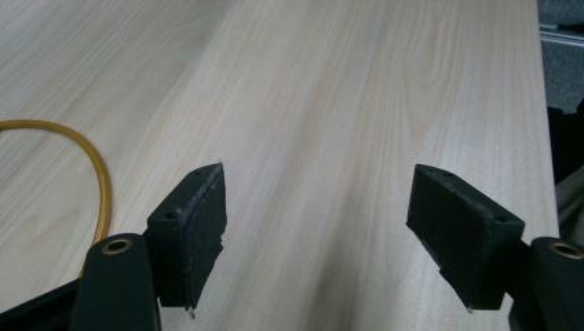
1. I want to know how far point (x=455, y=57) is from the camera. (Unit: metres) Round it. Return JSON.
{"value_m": 0.20}
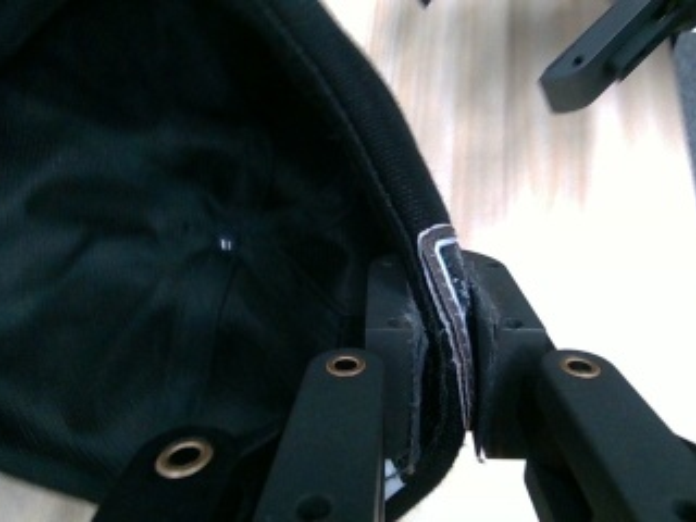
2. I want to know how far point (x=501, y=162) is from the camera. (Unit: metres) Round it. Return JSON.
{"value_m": 0.21}
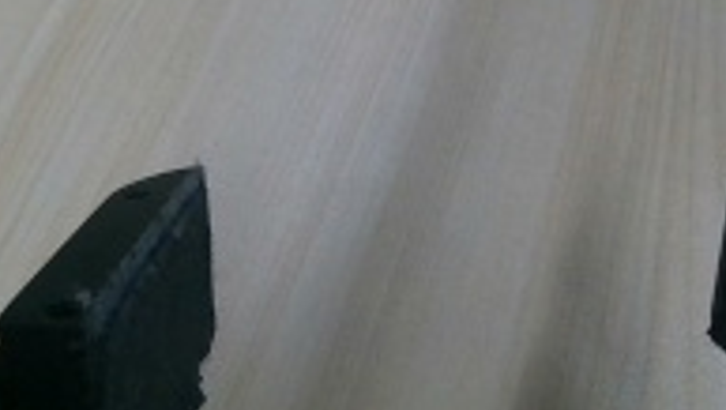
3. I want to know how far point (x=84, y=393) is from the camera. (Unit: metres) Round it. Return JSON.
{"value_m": 0.07}
